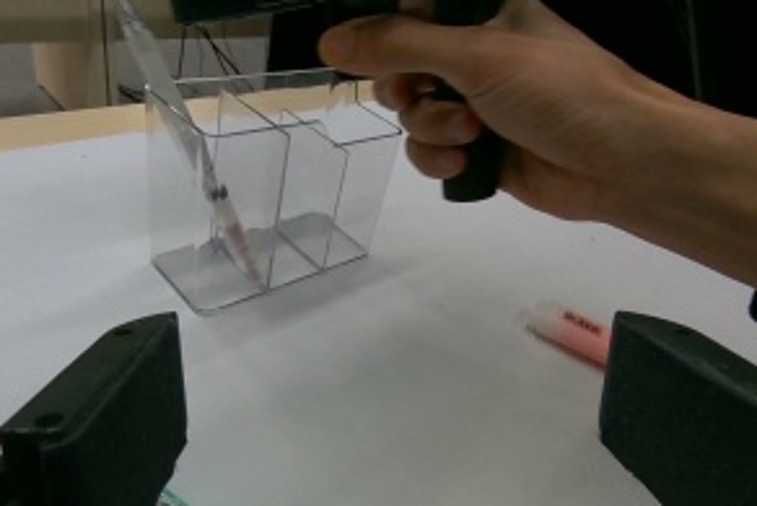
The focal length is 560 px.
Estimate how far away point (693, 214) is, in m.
0.206
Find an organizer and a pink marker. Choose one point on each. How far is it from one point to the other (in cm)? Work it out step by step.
Organizer: pixel (302, 146), depth ≈ 26.7 cm
Pink marker: pixel (558, 323), depth ≈ 32.9 cm
Gap in the image plane ≈ 16.8 cm
Depth gap = 32.9 - 26.7 = 6.2 cm
Straight-line distance = √(gap in the image plane² + depth gap²) = √(16.8² + 6.2²) = 17.9 cm
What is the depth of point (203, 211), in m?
0.255
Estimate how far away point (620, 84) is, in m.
0.201
